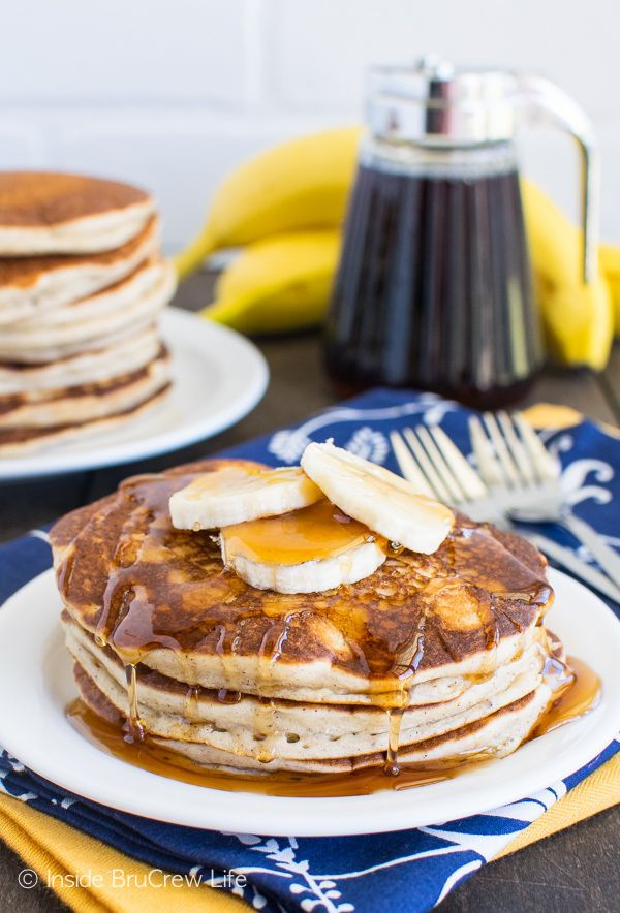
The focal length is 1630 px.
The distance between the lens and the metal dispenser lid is 60.3 centimetres.
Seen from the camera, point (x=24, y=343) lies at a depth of 59.7 centimetres.
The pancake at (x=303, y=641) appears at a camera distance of 39.9 centimetres.
